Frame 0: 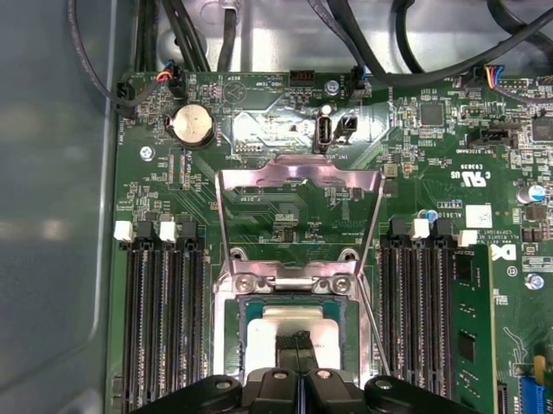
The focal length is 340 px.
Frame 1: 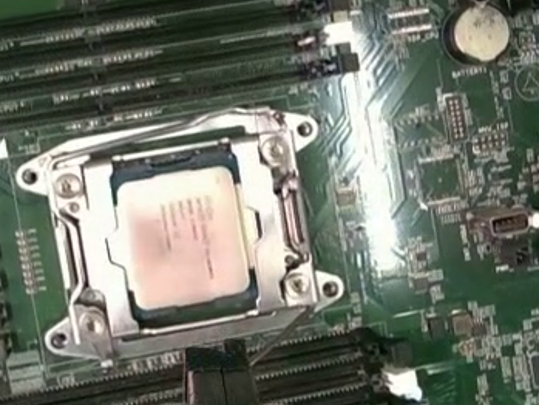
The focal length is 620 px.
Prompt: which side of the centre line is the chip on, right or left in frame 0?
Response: right

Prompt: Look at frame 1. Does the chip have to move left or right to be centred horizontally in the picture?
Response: right

